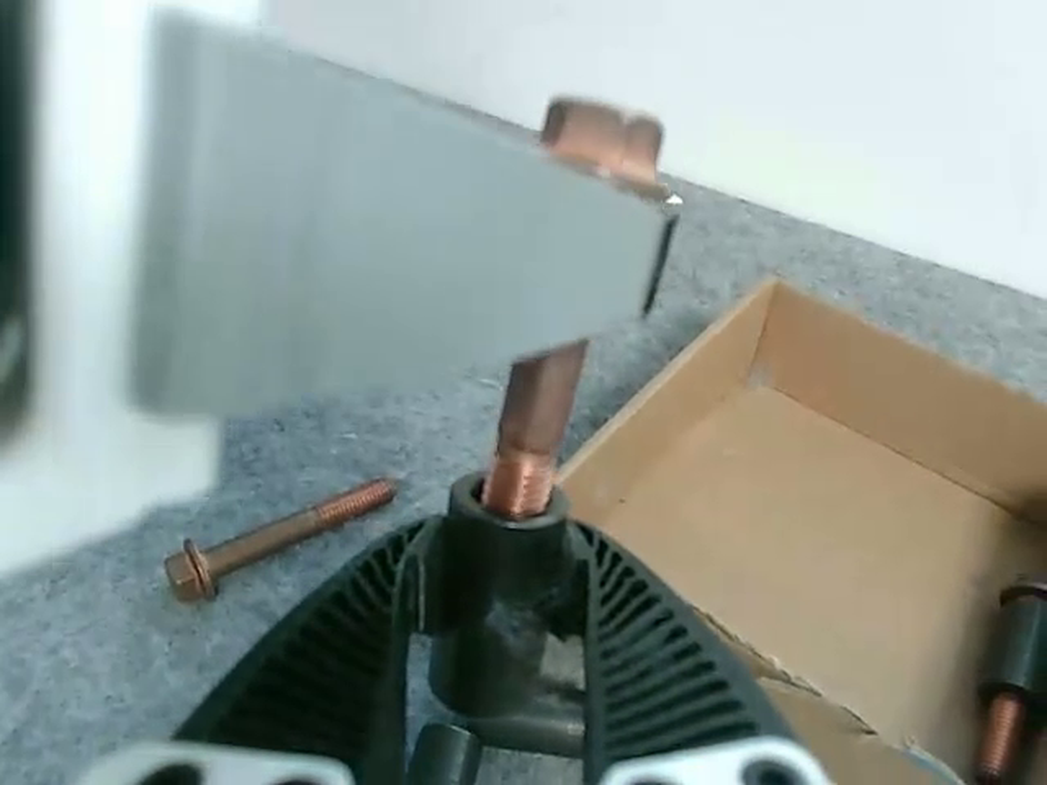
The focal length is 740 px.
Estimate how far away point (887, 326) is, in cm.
38.7
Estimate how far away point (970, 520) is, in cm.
28.6
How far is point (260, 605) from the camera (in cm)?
23.4
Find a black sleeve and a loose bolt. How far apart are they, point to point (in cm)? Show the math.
Black sleeve: at (498, 576), depth ≈ 10.9 cm
Loose bolt: at (277, 538), depth ≈ 24.1 cm
Gap in the image plane ≈ 8.2 cm
Depth gap = 24.1 - 10.9 = 13.2 cm
Distance = √(gap in the image plane² + depth gap²) = √(8.2² + 13.2²) = 15.5 cm
